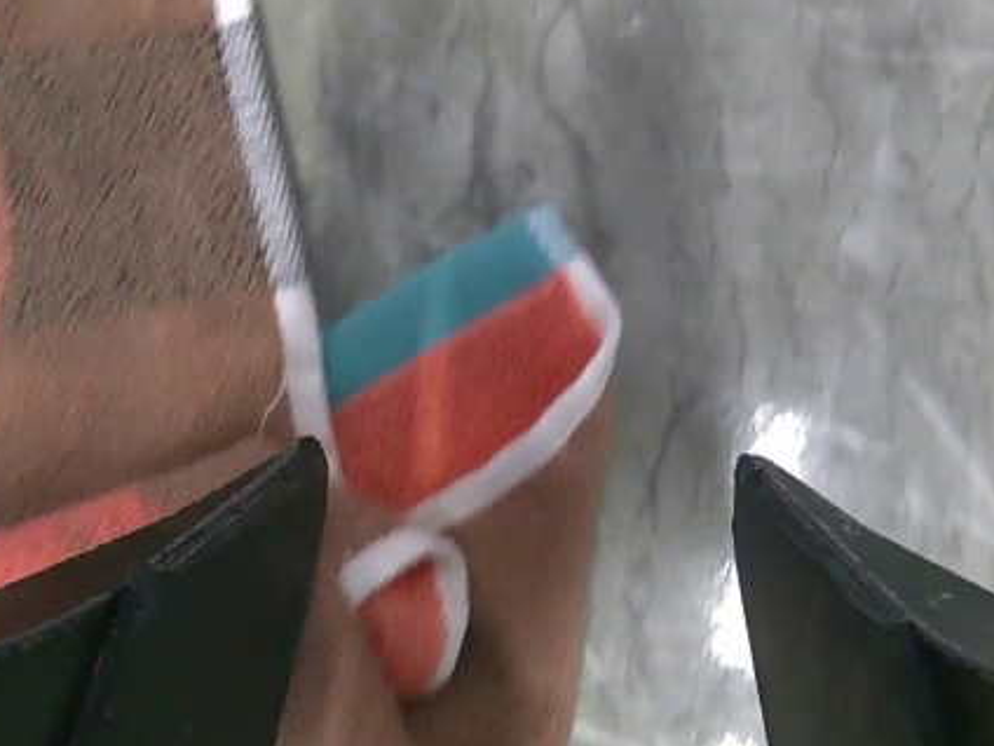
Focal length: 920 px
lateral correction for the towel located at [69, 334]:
3 in to the left
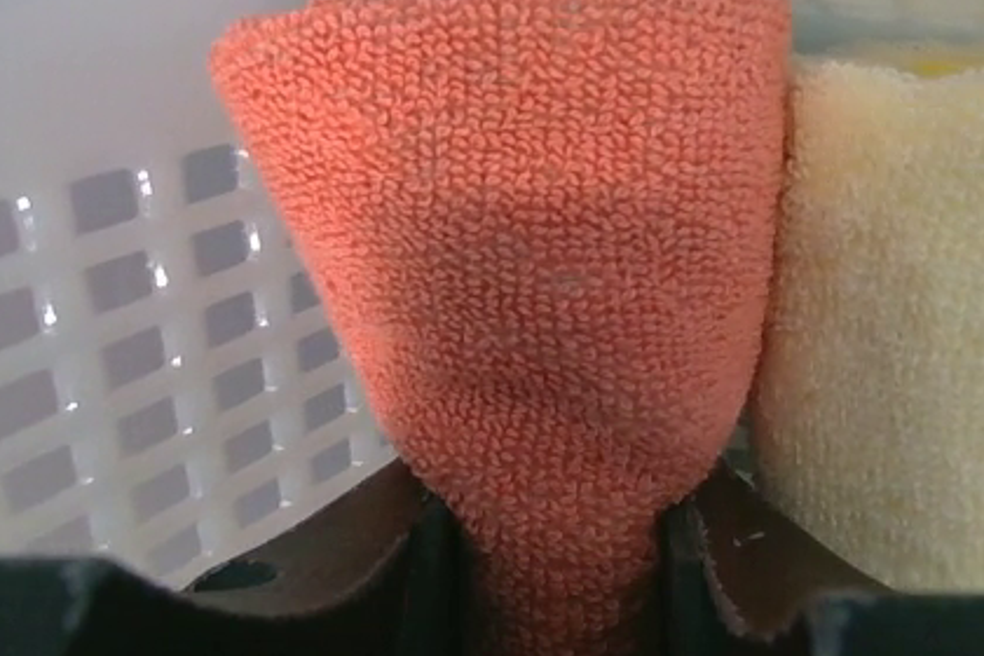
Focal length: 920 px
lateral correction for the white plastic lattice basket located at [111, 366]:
2 in to the left
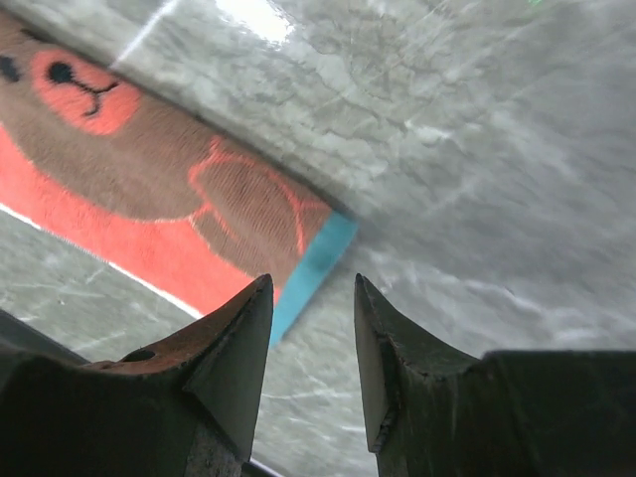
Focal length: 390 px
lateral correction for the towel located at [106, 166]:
4 in to the left
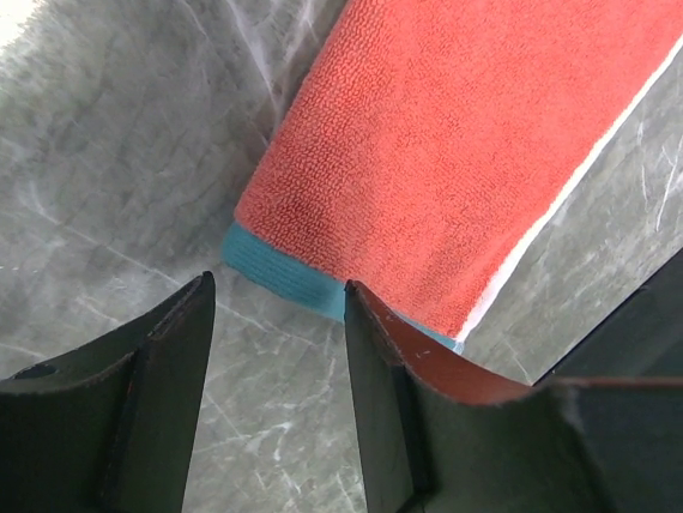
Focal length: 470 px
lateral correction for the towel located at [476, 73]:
3 in to the right
